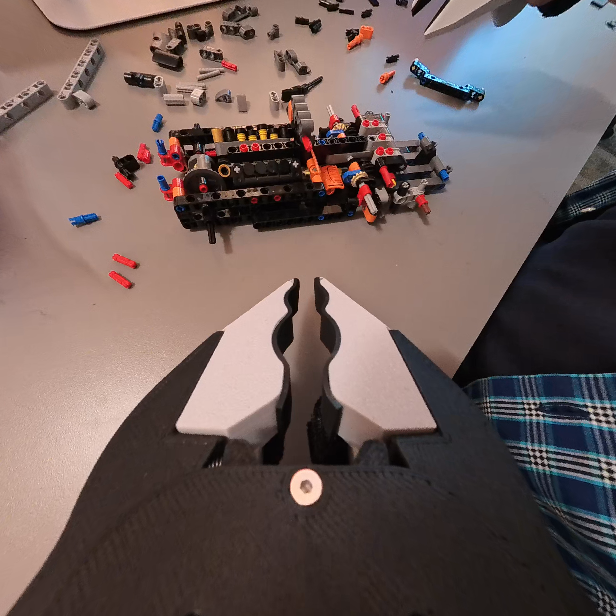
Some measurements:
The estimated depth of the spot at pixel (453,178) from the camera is 9.5 in.
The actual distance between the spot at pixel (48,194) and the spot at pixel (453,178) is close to 13.0 in.
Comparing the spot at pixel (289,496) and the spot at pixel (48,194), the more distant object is the spot at pixel (48,194).
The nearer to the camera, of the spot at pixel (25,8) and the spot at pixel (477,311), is the spot at pixel (477,311).
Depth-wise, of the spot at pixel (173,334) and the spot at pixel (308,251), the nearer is the spot at pixel (173,334).
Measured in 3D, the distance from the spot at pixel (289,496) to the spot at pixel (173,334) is 5.6 in.
